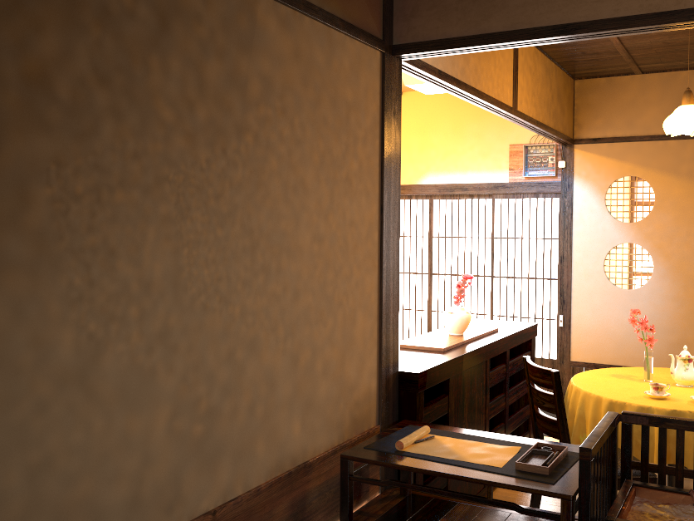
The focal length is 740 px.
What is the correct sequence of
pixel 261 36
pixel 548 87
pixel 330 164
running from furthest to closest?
1. pixel 548 87
2. pixel 330 164
3. pixel 261 36

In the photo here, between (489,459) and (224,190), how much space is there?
142 cm

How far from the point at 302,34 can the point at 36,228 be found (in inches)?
53.8

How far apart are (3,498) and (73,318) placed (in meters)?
0.44

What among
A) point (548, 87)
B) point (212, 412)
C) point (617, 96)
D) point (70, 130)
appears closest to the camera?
point (70, 130)

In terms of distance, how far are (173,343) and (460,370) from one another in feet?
7.04

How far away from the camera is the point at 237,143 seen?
240 cm

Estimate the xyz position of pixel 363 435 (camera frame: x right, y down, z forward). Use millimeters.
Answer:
(70, 763, 3221)

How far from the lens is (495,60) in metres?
4.70

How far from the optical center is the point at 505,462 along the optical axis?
276cm

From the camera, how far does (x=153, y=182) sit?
2072mm

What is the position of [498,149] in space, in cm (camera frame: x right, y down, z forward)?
(147, -107, 711)

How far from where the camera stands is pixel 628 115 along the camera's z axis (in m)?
6.52

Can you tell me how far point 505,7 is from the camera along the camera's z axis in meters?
3.10

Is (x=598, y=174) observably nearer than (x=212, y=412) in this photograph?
No

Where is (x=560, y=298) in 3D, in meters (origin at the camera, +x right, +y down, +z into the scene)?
(1.99, 0.36, 6.86)

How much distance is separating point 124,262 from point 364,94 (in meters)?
1.54

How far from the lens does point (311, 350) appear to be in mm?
2845

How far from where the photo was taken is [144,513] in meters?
2.08

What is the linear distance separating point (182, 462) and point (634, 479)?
2485 mm

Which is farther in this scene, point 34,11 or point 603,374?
point 603,374

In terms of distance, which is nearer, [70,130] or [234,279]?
[70,130]

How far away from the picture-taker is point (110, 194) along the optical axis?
193 cm
